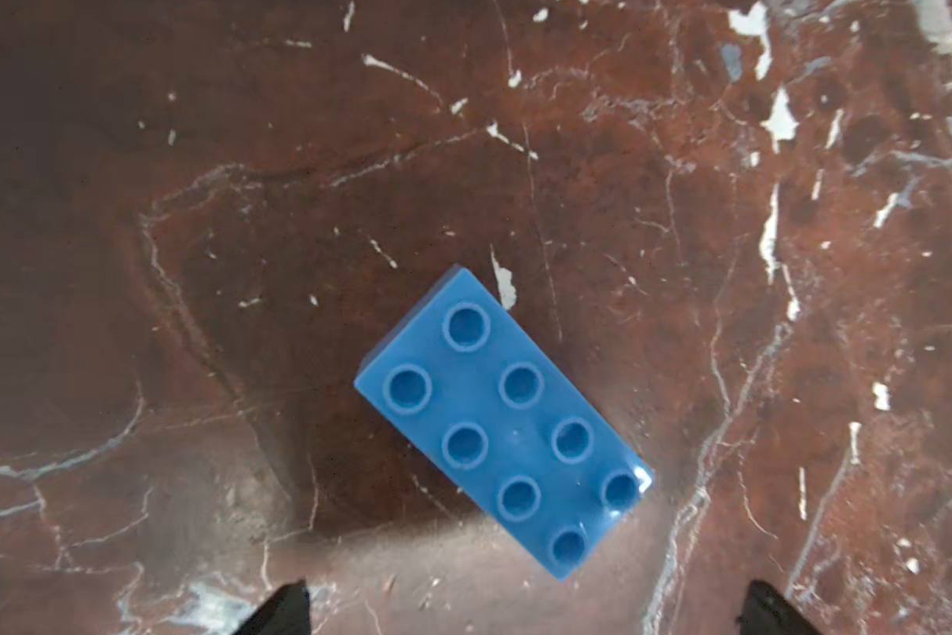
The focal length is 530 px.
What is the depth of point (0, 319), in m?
0.107
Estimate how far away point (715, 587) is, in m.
0.152
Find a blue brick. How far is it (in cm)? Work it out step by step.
Pixel: (503, 421)
Edges: (402, 320), (615, 525)
Size in pixels = √((615 - 402)² + (525 - 320)²) = 296 px
Physical size ≈ 6.4 cm
Depth = focal length · physical size / size in pixels = 530 · 6.4 / 296 = 11.5 cm
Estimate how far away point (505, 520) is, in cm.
11.4
